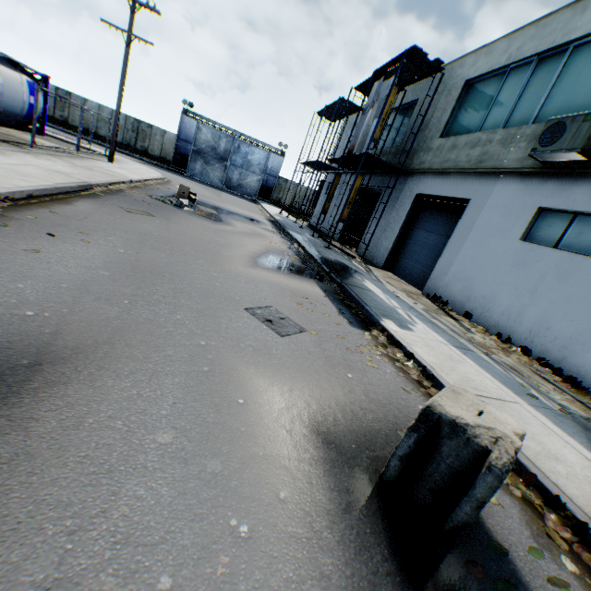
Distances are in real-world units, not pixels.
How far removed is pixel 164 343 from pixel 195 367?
0.49 metres

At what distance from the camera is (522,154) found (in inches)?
369

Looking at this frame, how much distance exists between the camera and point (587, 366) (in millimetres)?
6703

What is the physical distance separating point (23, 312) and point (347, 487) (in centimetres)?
348

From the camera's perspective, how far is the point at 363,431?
3.12 meters

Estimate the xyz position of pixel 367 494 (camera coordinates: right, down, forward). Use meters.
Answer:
(0.59, 1.62, 2.41)

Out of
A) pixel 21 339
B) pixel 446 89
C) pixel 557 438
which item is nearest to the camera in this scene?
pixel 21 339

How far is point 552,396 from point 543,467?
3.36 meters

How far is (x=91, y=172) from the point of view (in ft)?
36.2

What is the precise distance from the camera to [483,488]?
2045 millimetres

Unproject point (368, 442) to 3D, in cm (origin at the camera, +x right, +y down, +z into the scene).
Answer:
(74, 149, 299)

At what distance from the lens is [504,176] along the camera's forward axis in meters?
9.95

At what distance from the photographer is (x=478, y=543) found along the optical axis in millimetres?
2355

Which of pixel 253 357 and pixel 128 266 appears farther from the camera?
pixel 128 266

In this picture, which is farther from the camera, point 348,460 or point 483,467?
point 348,460

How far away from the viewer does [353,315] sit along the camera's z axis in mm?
6793

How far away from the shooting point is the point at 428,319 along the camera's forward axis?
826cm

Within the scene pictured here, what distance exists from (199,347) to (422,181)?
555 inches

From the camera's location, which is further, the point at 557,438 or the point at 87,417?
the point at 557,438

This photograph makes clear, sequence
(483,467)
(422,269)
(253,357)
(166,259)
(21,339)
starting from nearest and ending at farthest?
(483,467)
(21,339)
(253,357)
(166,259)
(422,269)

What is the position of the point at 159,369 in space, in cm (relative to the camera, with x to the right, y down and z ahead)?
(-133, 73, 289)

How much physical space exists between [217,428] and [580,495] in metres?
3.82

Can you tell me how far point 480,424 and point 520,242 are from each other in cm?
881
